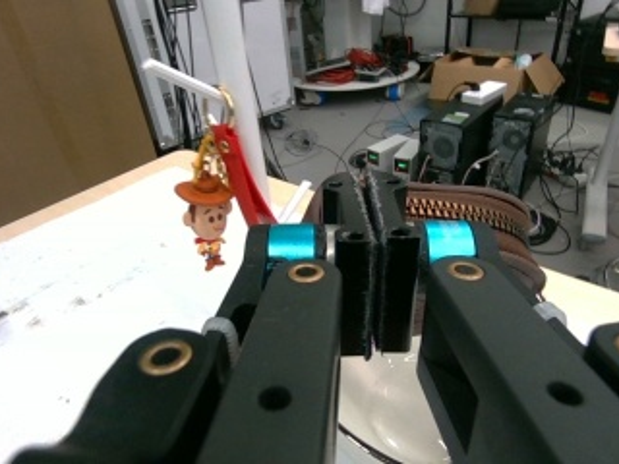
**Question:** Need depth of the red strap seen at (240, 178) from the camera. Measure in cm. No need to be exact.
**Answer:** 26 cm.

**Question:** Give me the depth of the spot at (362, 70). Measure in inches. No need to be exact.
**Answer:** 108 in.

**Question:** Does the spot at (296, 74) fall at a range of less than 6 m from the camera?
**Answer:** Yes.

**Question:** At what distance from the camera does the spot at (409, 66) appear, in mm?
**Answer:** 2946 mm.

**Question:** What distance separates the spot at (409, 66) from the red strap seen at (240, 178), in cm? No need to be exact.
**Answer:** 301 cm.

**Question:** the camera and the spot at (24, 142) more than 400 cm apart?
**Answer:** No.

